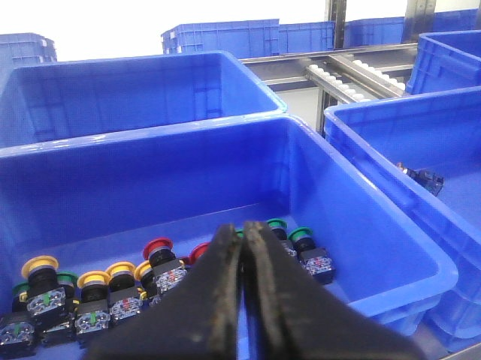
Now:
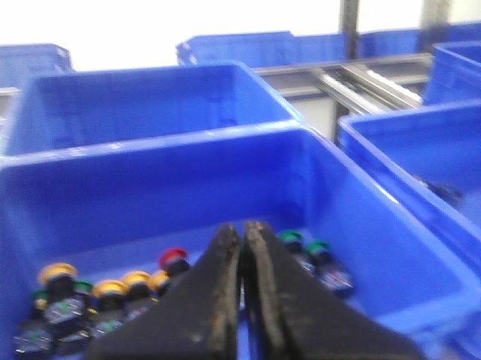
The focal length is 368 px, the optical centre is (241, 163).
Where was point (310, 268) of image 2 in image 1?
[292, 254]
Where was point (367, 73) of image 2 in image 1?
[355, 62]
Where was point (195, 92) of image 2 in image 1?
[180, 82]
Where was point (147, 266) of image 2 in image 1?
[131, 256]
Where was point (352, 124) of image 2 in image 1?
[336, 113]
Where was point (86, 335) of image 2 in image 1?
[70, 326]
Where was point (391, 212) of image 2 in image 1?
[371, 199]
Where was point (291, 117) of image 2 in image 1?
[276, 107]
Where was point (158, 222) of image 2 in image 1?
[143, 213]
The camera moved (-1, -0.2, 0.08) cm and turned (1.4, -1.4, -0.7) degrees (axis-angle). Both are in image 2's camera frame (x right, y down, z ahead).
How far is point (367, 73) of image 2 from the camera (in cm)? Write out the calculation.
Match in image 1: (355, 62)
Lens distortion: small
Without the rotation = (355, 62) rotated by (-1.4, 1.4, 0.7) degrees = (365, 72)
Shift in x = 365 - 367 = -2 px, too small to triangulate
Depth by eye ≈ 127.1 cm
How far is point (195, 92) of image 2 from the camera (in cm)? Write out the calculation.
Match in image 1: (180, 82)
Lens distortion: small
Without the rotation = (180, 82) rotated by (-1.4, 1.4, 0.7) degrees = (190, 91)
Shift in x = 190 - 195 = -5 px, too small to triangulate
Depth by eye ≈ 79.5 cm
